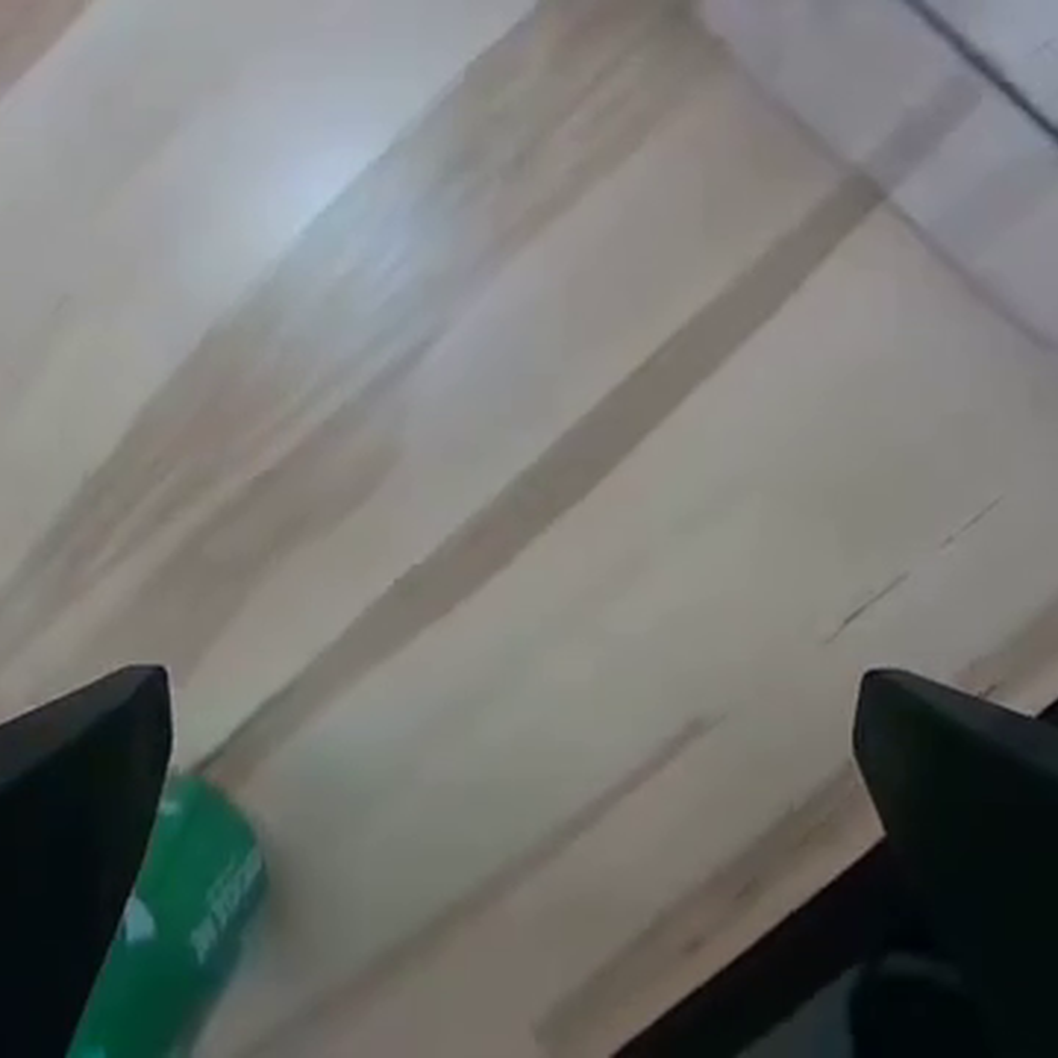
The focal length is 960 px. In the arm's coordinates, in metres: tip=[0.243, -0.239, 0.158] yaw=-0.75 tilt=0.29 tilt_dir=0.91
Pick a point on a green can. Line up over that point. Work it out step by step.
Green can: at (168, 918)
Going straight down, the gripper lands at: (479, 569)
Offset right in the picture ≈ -0.077 m
Offset up in the picture ≈ -0.081 m
Picture right, in the arm's axes = (cos(yaw), sin(yaw)) = (cos(-0.75), sin(-0.75)) = (0.732, -0.682)
Picture up, in the arm's axes = (-sin(yaw), cos(yaw)) = (0.682, 0.732)
Move = offset right × picture right + offset up × picture up = -0.077 × (0.732, -0.682) + (-0.081) × (0.682, 0.732) = (-0.112, -0.007) m
Target = tip + move = (0.243, -0.239) + (-0.112, -0.007) = (0.131, -0.246) m
Length of the move = √((-0.112)² + (-0.007)²) = 0.112 m
Lined up already (within 0.02 m)? 0.112 ≥ 0.02, so no
